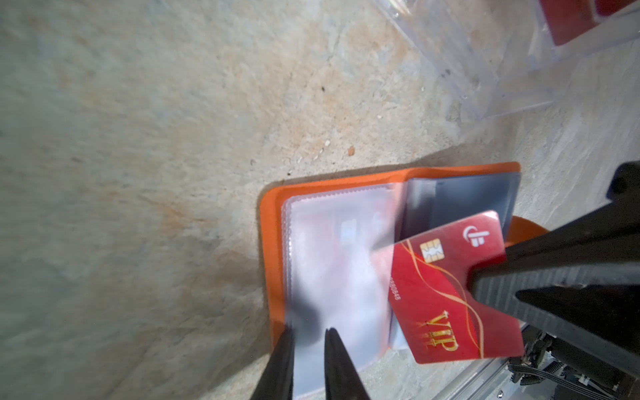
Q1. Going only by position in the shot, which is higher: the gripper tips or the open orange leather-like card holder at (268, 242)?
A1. In the shot, the open orange leather-like card holder at (268, 242) appears higher than the gripper tips.

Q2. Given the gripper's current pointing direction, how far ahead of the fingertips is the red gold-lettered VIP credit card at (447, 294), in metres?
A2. Roughly 0.025 metres ahead of the tips.

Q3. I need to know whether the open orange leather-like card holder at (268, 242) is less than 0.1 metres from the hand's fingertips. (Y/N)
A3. Y

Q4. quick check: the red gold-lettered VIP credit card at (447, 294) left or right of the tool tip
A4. Right, I think.

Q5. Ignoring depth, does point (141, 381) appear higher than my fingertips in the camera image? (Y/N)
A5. N.

